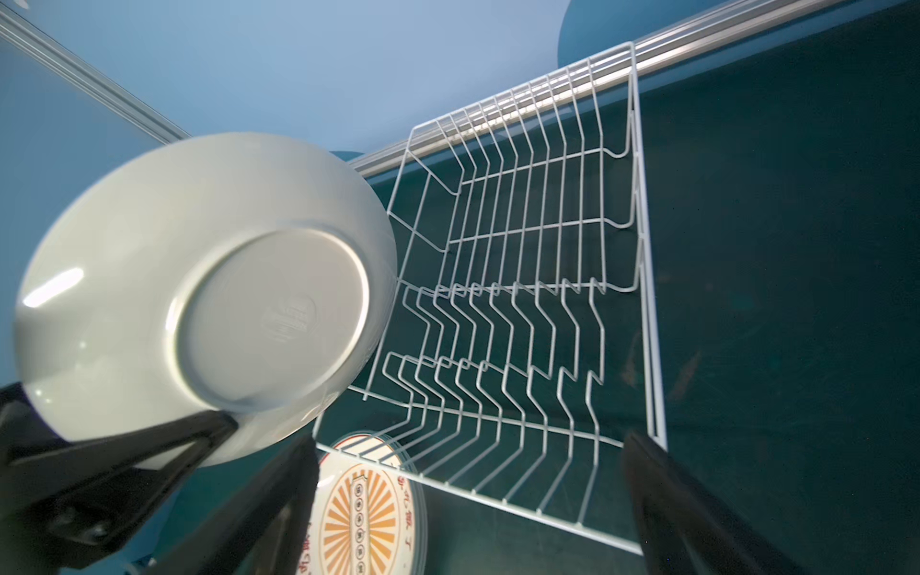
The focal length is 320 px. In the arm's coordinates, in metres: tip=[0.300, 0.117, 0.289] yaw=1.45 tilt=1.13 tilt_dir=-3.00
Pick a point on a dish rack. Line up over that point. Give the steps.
Dish rack: pixel (519, 204)
Where the gripper would land: (610, 477)
Error right in the image ≈ -0.045 m
Error up in the image ≈ 0.331 m
Image right, in the arm's axes = (cos(yaw), sin(yaw)) = (cos(1.45), sin(1.45)) = (0.121, 0.993)
Image up, in the arm's axes = (-sin(yaw), cos(yaw)) = (-0.993, 0.121)
Move = error right × image right + error up × image up = -0.045 × (0.121, 0.993) + 0.331 × (-0.993, 0.121) = (-0.334, -0.005) m
Goal = tip + move = (0.300, 0.117) + (-0.334, -0.005) = (-0.034, 0.112) m
Length of the move = √((-0.334)² + (-0.005)²) = 0.334 m
Lined up before the move (within 0.02 m)? 0.334 ≥ 0.02, so no
